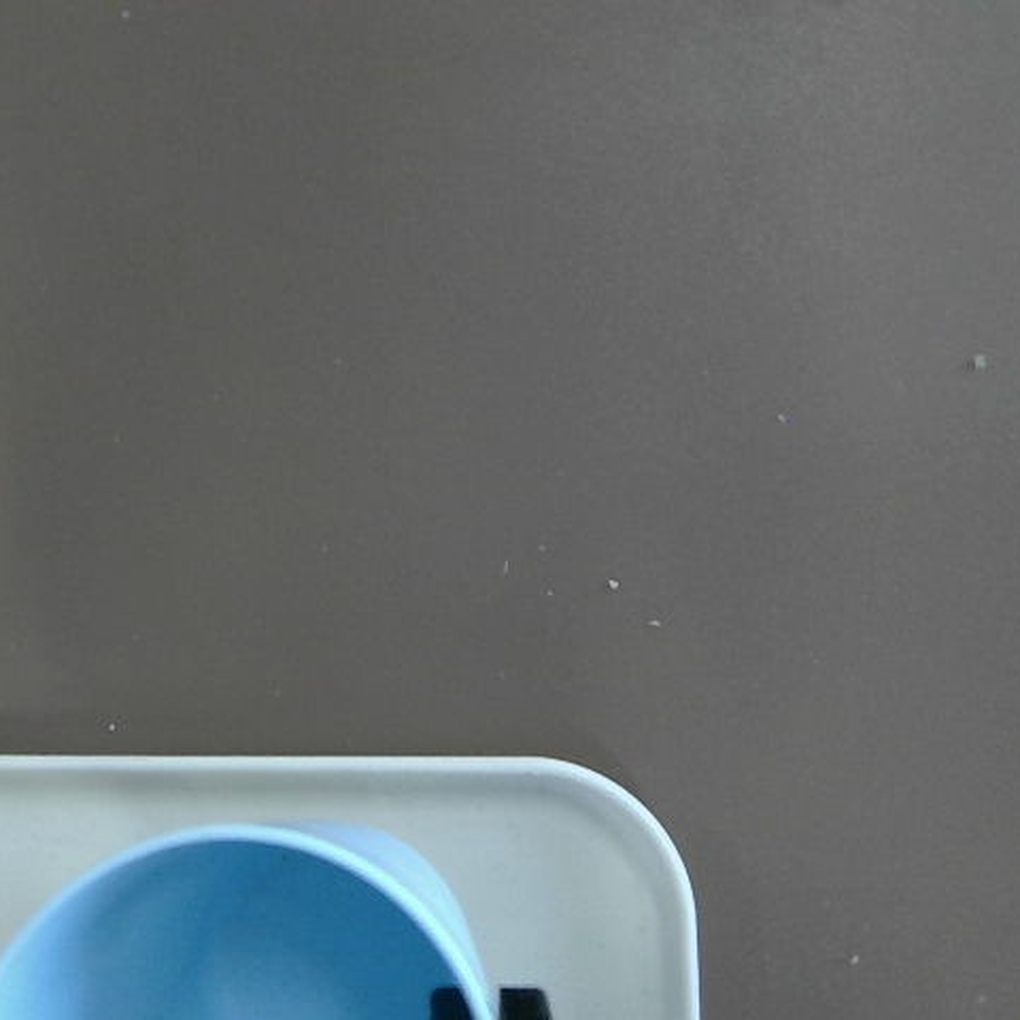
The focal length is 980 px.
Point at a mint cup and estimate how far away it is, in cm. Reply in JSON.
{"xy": [224, 923], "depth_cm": 21.9}
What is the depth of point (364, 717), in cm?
23.6
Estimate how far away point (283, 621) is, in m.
0.240
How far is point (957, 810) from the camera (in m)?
0.218
